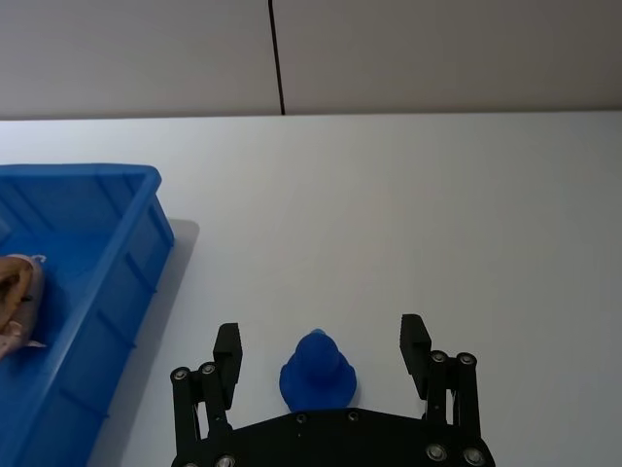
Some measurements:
how far between the blue doll @ (317, 370) and the point at (222, 239)
Use a full sentence.
Answer: The distance of the blue doll @ (317, 370) from the point at (222, 239) is about 16.3 centimetres.
So how much further back is the point at (330, 136) than the blue doll @ (317, 370), then? Use a full sentence.
Answer: The depth gap between the blue doll @ (317, 370) and the farther point at (330, 136) is 20.9 centimetres.
Is the point at (241, 253) more in the foreground than the point at (76, 142)? (yes/no)
Answer: yes
Give me the depth of the point at (432, 78). Use a full sentence.
Answer: The point at (432, 78) lies at roughly 42.5 centimetres from the camera.
